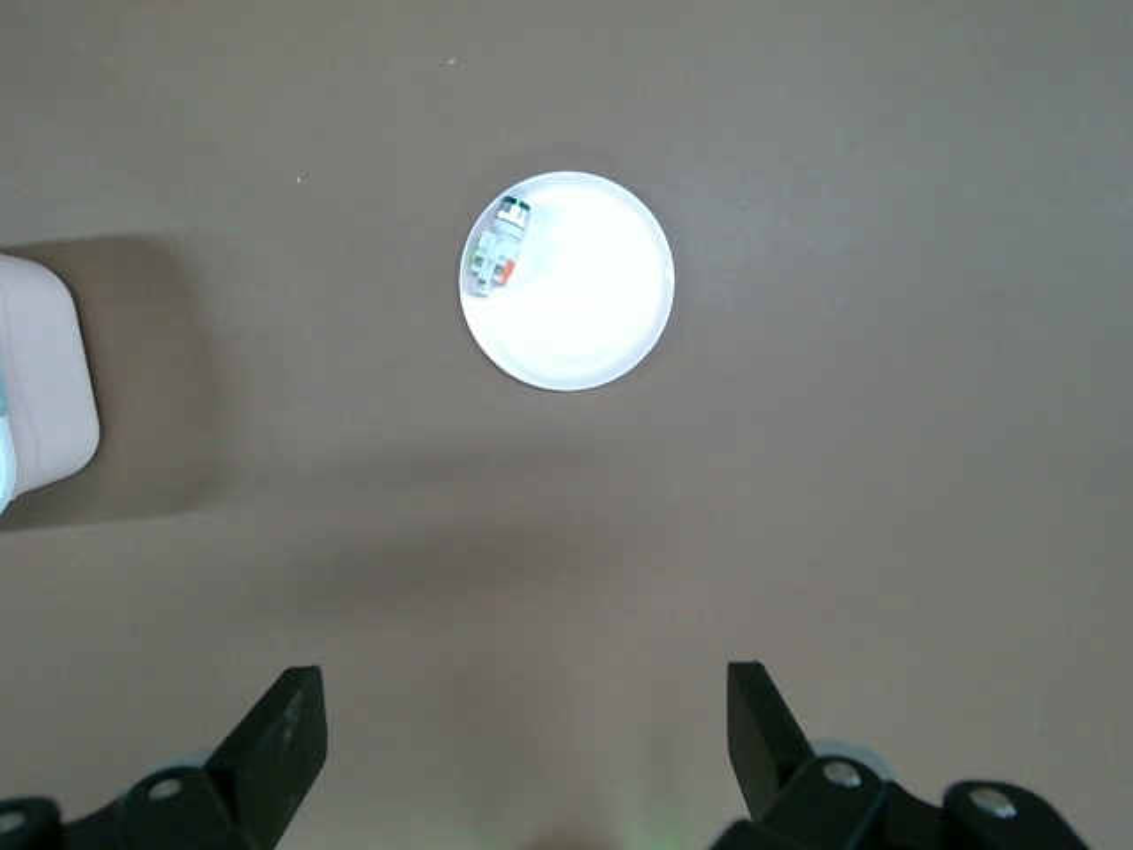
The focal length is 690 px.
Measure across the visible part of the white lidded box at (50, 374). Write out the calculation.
True size ≈ 18.2 cm
Opposite edges: (50, 271), (50, 482)
Size in the image = 482 − 271 = 211 px
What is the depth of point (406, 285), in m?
0.606
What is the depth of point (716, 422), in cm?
61.5
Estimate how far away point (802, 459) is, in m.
0.617
